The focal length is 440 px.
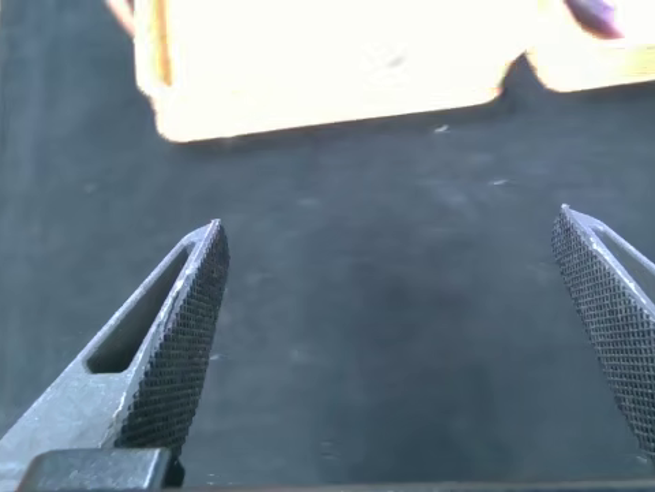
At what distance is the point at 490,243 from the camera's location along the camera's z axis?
1.433 feet

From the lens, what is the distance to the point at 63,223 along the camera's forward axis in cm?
42.4

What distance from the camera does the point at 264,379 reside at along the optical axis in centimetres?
36.7

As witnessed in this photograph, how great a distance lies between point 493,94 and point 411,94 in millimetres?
111

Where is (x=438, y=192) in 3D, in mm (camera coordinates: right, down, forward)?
(119, -57, 463)

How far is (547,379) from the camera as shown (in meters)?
0.38

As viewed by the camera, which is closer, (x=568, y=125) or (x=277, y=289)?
(x=277, y=289)

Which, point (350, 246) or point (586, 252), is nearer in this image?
point (586, 252)

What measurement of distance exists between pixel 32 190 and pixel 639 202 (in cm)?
63.3

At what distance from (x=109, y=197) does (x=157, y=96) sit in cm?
10.9

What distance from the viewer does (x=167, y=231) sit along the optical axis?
424mm

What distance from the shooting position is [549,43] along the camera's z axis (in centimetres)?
52.6

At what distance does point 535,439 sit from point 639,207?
0.29m

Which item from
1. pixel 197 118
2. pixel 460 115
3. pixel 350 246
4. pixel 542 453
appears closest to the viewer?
pixel 542 453

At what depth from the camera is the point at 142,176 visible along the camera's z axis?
0.45 m

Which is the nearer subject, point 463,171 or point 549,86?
point 463,171

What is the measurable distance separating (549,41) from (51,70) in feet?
1.93

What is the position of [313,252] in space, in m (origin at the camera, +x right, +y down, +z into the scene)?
(-0.013, 0.006, 0.423)

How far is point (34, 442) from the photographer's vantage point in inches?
2.60

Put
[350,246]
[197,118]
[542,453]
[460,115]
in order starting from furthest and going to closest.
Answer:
[460,115], [197,118], [350,246], [542,453]

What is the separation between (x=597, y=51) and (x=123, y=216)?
0.55 metres

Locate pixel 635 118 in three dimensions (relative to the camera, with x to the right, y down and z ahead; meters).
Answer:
(0.388, -0.161, 0.527)

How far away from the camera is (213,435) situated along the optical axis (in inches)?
13.63
